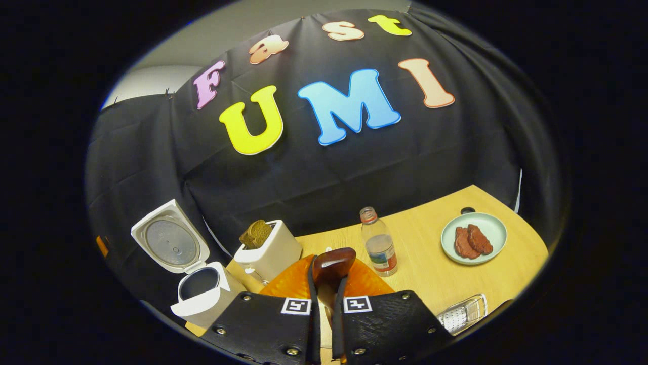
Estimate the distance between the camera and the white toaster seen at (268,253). 38.3 cm
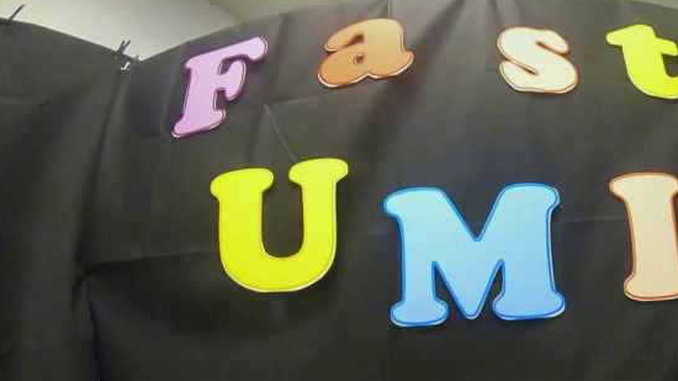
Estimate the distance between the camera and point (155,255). 90.4 cm
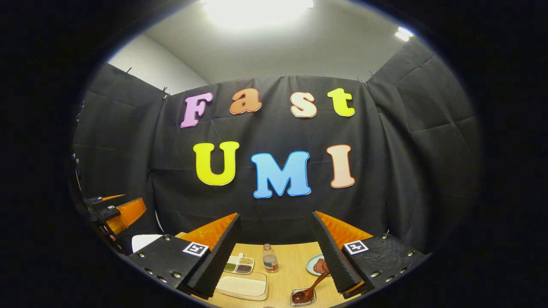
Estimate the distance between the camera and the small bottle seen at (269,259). 39.2 cm
